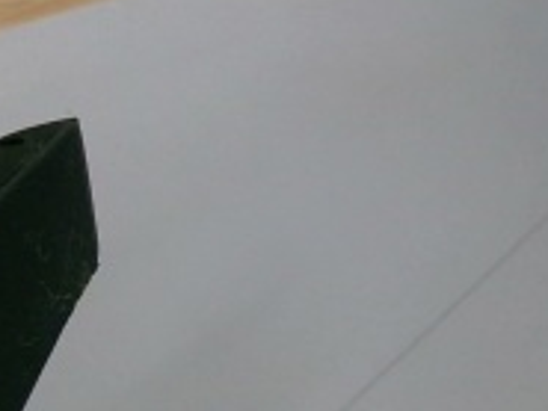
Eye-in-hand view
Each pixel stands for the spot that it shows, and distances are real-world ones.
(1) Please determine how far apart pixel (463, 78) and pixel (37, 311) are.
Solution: Around 38.3 centimeters.
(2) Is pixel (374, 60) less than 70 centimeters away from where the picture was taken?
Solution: Yes.
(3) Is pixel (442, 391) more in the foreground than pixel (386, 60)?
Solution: Yes.
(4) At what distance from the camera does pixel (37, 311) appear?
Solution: It's roughly 8.5 centimeters from the lens.
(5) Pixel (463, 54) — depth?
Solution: Roughly 44.3 centimeters.
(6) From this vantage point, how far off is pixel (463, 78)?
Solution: Somewhere near 42.0 centimeters.
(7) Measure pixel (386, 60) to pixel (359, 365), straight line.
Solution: The distance is about 23.2 centimeters.
